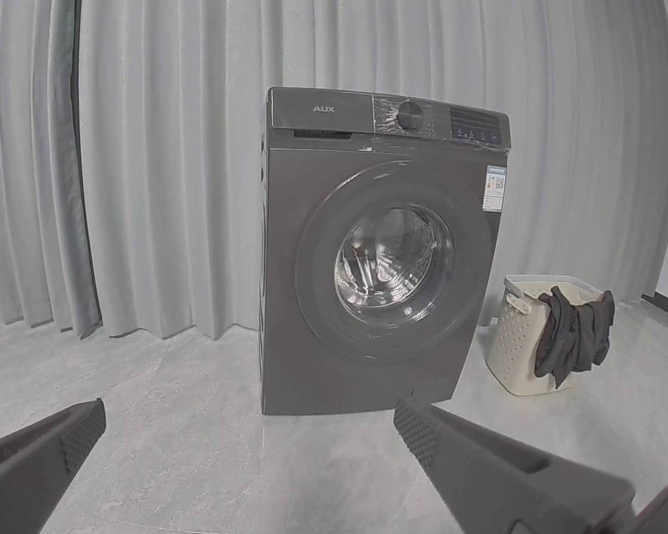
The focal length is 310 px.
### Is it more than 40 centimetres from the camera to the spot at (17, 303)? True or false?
true

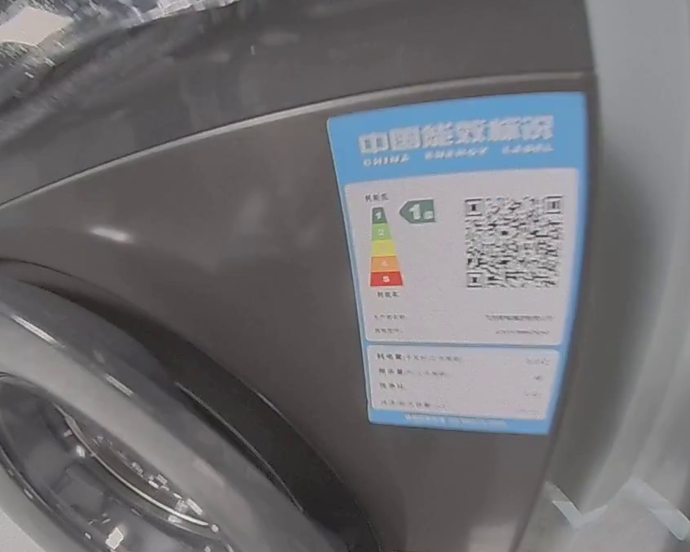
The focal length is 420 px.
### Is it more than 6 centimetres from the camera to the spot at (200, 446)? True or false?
true

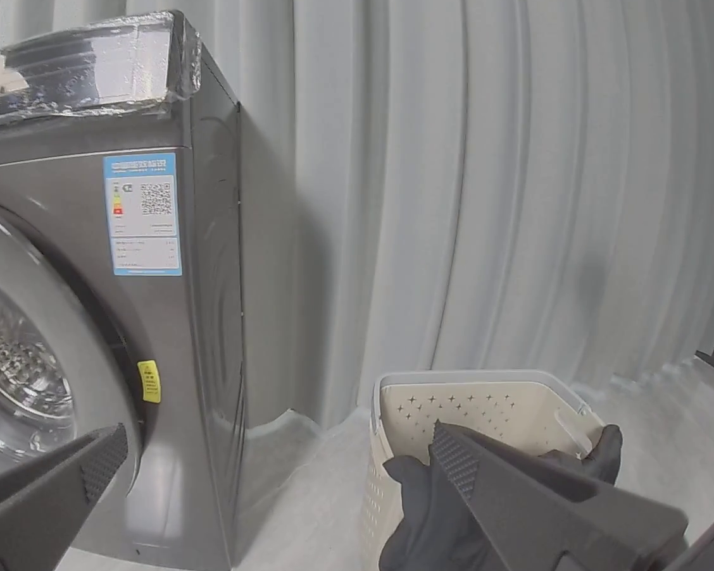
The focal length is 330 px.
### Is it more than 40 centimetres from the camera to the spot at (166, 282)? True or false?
false

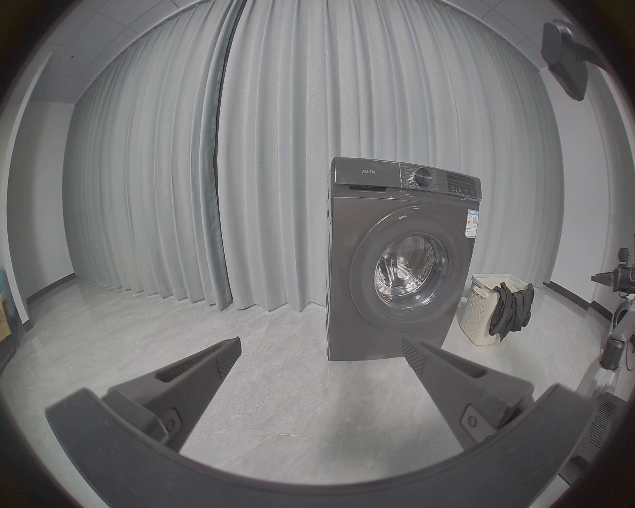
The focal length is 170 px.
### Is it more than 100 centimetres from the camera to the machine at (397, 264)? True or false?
false

